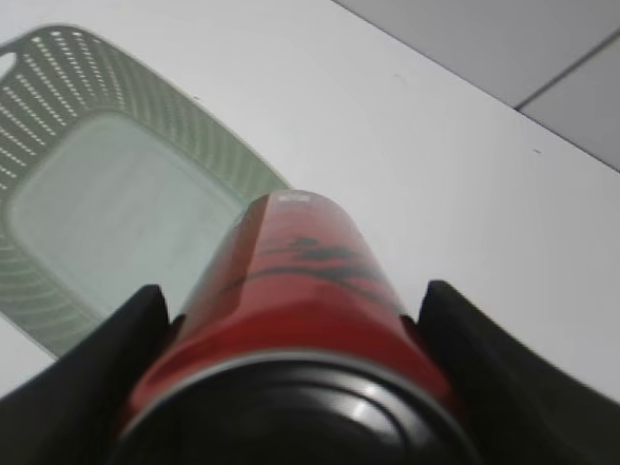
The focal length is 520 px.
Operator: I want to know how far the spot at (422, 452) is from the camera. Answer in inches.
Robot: The distance between the lens and the spot at (422, 452) is 2.9 inches.
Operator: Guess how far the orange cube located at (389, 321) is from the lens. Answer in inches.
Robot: I can't see the orange cube here.
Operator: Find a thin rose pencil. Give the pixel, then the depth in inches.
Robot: There isn't a thin rose pencil in this view.
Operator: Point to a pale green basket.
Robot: (25, 79)
